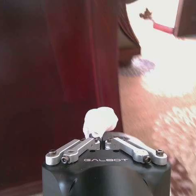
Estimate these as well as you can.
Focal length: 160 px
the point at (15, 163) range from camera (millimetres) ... 595
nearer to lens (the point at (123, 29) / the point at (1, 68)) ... point at (1, 68)
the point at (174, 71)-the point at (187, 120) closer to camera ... point at (187, 120)
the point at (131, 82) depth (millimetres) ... 1173
